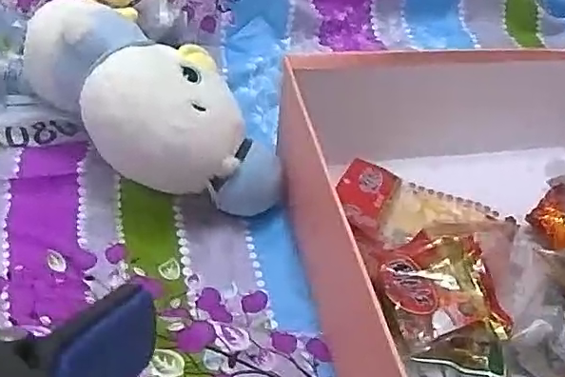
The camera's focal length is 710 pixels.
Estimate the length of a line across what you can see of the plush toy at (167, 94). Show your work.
True span ~ 11.6 cm
Edges: (106, 159), (208, 52)
Apparent span = sqrt((208 - 106)**2 + (159 - 52)**2) = 148 px
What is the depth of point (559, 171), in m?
0.692
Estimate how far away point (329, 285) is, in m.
0.467
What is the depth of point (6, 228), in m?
0.510
